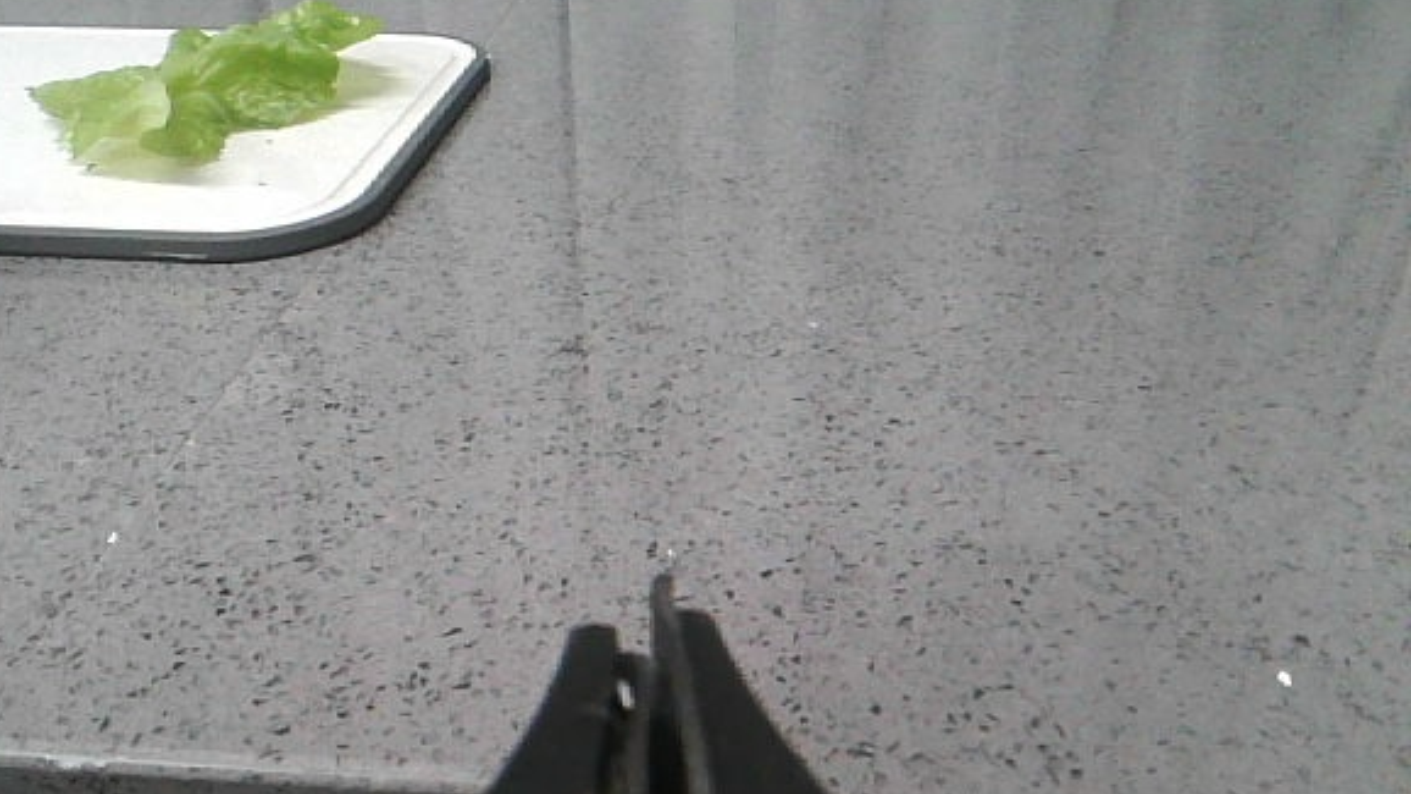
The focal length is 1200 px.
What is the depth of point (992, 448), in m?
0.278
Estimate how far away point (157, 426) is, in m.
0.289
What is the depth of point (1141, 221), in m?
0.392
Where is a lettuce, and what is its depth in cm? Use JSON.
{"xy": [264, 72], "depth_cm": 47.0}
